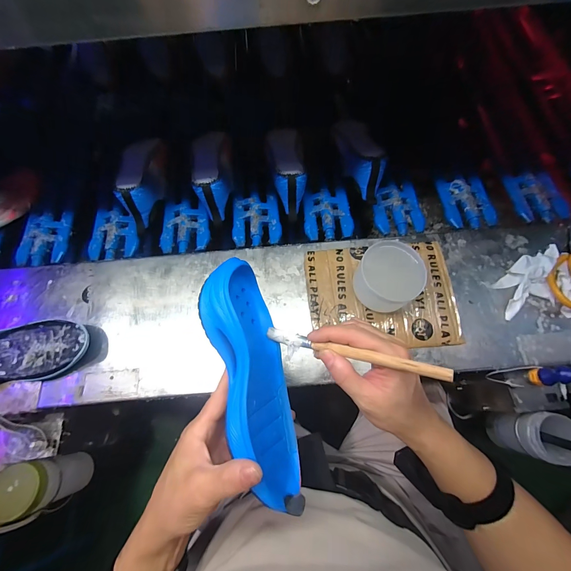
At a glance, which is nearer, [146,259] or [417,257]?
[417,257]

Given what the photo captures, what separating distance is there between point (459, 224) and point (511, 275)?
0.14 metres

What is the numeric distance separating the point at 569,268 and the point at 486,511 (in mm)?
431

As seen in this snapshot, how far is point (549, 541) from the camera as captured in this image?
256 millimetres

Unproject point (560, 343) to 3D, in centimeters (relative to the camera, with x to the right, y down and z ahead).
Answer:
(43.3, 9.1, 45.6)

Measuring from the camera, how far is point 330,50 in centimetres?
69.8

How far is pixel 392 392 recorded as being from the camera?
0.852 ft

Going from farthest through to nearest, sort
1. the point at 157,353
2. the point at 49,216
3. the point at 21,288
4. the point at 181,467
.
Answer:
the point at 49,216 → the point at 21,288 → the point at 157,353 → the point at 181,467

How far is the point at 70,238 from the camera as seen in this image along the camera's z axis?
60.2 centimetres

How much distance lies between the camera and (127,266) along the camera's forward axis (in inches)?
20.50

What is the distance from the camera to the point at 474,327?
1.527 ft

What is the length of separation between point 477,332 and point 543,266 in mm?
159

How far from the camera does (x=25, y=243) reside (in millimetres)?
594

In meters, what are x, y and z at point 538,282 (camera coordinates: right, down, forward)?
(0.419, -0.004, 0.480)

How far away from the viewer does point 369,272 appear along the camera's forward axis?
1.391ft

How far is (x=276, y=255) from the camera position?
516 mm

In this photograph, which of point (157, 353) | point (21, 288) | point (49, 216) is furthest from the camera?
point (49, 216)

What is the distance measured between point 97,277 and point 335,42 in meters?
0.75

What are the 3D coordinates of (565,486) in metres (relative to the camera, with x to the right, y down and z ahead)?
(1.111, 0.799, 1.150)

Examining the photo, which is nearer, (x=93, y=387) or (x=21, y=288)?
(x=93, y=387)

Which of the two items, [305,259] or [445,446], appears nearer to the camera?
[445,446]

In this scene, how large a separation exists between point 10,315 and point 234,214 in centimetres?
43.1

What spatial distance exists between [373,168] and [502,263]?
0.28 meters
